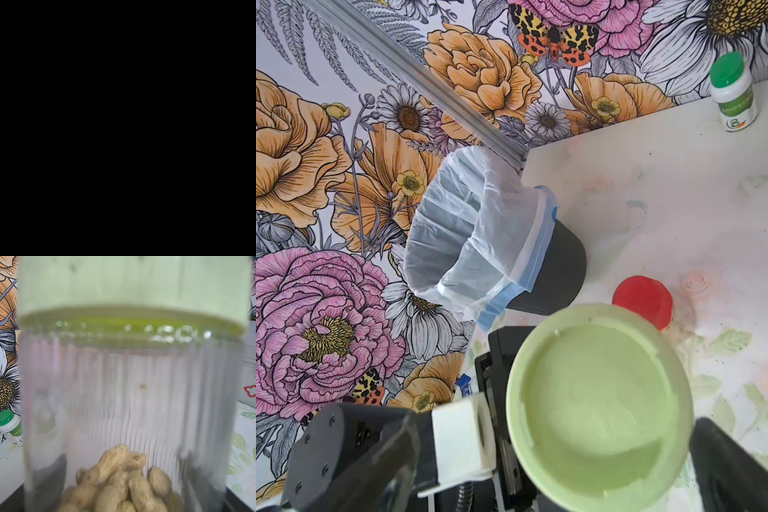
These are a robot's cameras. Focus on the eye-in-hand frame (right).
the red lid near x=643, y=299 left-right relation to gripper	Right.
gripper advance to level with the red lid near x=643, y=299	237 mm.
